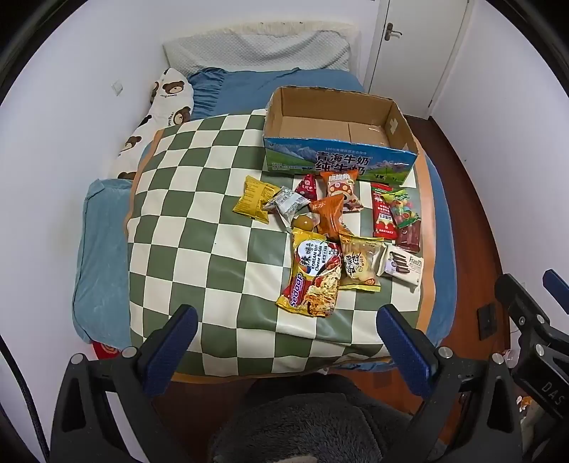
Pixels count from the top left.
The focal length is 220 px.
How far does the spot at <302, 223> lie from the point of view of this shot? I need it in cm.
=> Around 40.7 cm
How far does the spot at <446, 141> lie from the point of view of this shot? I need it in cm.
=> Around 156.3 cm
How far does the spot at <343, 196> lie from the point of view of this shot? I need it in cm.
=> Around 38.5 cm
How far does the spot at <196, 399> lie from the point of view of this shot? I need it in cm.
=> Around 85.7 cm
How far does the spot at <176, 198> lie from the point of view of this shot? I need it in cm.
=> Around 43.5 cm
